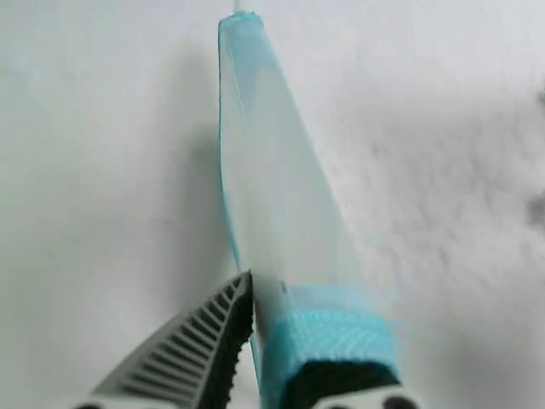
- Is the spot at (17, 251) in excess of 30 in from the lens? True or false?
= False
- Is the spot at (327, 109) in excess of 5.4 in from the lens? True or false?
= True
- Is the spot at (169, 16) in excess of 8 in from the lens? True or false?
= True
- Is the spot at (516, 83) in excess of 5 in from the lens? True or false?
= True
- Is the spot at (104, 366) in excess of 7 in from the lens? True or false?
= True
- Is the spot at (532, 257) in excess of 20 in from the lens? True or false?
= False
